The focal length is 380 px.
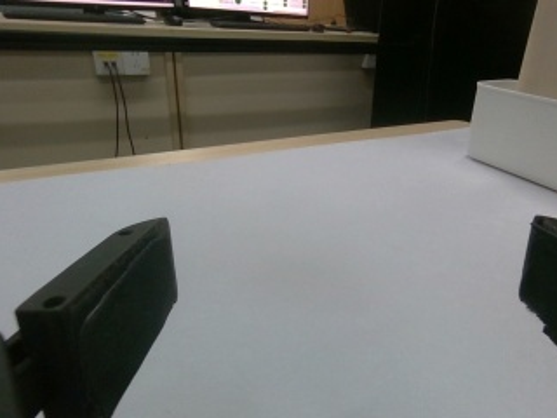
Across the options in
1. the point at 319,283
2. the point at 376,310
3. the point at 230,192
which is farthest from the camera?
the point at 230,192

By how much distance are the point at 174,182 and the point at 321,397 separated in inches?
10.35

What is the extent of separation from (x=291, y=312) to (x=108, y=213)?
0.185 meters

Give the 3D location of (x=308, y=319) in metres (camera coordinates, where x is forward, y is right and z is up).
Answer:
(0.222, 0.018, -0.065)

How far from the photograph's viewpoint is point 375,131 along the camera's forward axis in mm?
640

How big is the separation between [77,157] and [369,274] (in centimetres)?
137.6

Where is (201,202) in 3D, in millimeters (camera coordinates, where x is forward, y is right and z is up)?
(345, -68, 5)

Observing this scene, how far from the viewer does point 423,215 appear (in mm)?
340

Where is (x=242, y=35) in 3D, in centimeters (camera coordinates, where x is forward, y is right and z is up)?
(111.5, -10.2, 50.6)

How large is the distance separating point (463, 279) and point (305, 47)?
3.704 feet

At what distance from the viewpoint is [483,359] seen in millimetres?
197

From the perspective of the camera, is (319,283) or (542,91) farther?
(542,91)

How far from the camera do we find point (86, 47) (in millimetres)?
963

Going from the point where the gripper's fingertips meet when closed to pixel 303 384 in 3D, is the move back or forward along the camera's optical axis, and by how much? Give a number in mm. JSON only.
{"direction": "forward", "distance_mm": 72}

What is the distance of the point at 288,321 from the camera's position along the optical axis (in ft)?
0.726

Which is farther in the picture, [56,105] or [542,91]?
[56,105]

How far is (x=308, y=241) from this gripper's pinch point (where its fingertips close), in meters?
0.186

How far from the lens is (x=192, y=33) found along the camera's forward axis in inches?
41.17

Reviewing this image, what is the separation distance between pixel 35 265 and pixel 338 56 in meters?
1.682

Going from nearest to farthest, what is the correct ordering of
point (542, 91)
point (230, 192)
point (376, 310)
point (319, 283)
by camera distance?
1. point (376, 310)
2. point (319, 283)
3. point (230, 192)
4. point (542, 91)

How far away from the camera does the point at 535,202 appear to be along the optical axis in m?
0.368

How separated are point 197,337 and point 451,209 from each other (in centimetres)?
26.2

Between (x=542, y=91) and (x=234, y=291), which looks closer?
(x=234, y=291)

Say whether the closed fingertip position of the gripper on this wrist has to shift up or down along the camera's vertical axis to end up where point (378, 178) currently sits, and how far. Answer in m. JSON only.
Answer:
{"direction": "up", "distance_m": 0.041}

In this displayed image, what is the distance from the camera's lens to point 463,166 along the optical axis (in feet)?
1.480

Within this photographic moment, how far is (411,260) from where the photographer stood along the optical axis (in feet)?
0.909

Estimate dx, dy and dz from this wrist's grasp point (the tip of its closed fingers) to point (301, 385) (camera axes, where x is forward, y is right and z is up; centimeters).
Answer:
(7.2, -0.8, -7.9)
